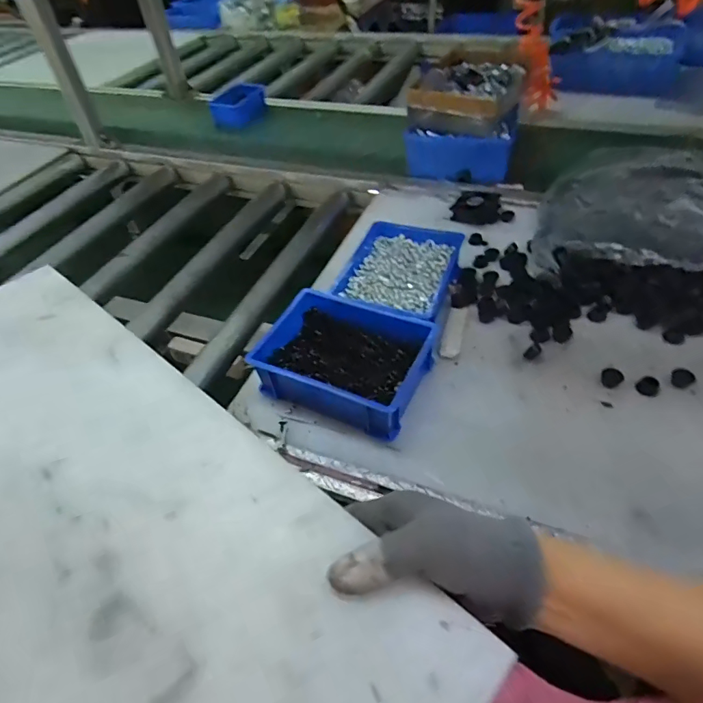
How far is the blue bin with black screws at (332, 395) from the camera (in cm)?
59.8
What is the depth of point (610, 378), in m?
0.564
